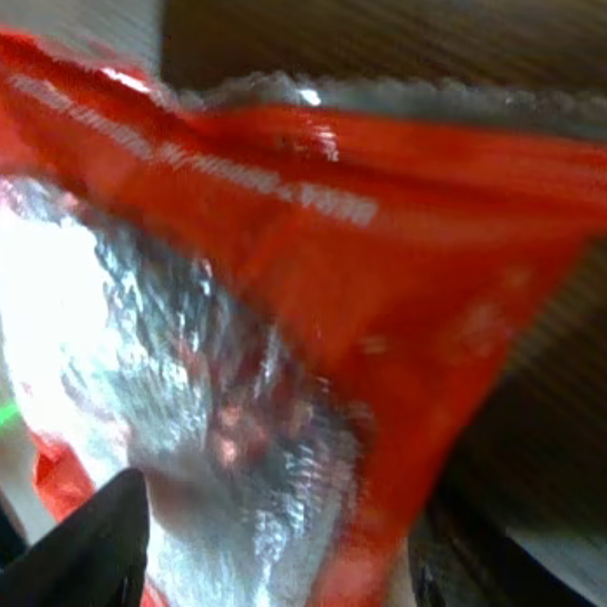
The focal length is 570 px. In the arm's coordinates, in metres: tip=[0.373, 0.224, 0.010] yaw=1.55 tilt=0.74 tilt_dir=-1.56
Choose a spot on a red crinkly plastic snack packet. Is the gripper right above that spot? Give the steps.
Red crinkly plastic snack packet: at (285, 246)
Where the gripper would land: (276, 498)
Error right in the image ≈ -0.002 m
Error up in the image ≈ 0.044 m
Image right, in the arm's axes = (cos(yaw), sin(yaw)) = (cos(1.55), sin(1.55)) = (0.021, 1.000)
Image up, in the arm's axes = (-sin(yaw), cos(yaw)) = (-1.000, 0.021)
Move = error right * image right + error up * image up = -0.002 * (0.021, 1.000) + 0.044 * (-1.000, 0.021) = (-0.044, -0.001) m
New position = tip + move = (0.373, 0.224) + (-0.044, -0.001) = (0.329, 0.223) m
Length of the move = sqrt((-0.044)^2 + (-0.001)^2) = 0.044 m
Lined up (within 0.02 m)? 0.044 >= 0.02, so no
